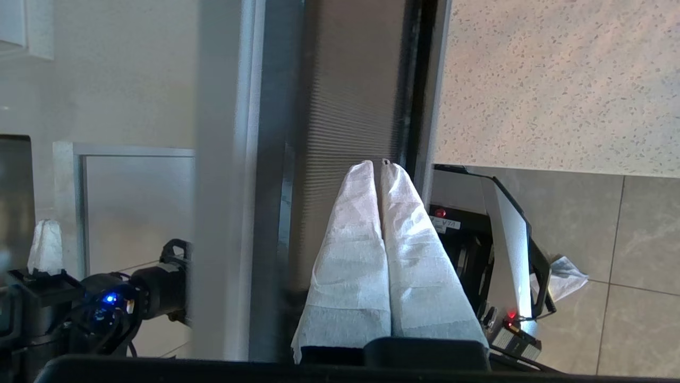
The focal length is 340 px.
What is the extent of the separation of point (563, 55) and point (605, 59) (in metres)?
0.032

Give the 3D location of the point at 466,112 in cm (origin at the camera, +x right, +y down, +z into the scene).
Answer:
(12.6, -8.3, 34.7)

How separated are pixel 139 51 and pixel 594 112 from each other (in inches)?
26.29

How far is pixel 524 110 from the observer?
0.324 meters

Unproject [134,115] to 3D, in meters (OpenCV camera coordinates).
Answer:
(-0.375, -0.142, 0.615)

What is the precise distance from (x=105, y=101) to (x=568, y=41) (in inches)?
29.57

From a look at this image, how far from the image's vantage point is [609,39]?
0.290 metres

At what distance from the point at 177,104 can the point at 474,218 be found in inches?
26.29

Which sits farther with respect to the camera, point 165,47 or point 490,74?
point 165,47

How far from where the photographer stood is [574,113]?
306 millimetres

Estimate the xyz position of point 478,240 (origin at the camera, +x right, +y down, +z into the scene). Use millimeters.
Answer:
(325, 110, 815)

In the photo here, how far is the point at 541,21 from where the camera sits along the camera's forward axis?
0.309 metres

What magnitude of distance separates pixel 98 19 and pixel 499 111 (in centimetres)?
73.4

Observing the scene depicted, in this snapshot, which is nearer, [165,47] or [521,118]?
[521,118]

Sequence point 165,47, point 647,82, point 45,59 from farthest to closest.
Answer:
point 45,59, point 165,47, point 647,82

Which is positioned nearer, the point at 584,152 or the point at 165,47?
the point at 584,152

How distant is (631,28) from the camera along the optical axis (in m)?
0.283

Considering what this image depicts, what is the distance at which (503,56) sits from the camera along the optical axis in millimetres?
326

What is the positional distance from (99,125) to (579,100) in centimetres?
79.6

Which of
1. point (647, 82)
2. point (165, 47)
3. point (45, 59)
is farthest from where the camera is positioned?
point (45, 59)

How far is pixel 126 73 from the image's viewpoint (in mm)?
614

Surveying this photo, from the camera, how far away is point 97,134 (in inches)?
26.94

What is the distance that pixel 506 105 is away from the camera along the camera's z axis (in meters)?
0.329
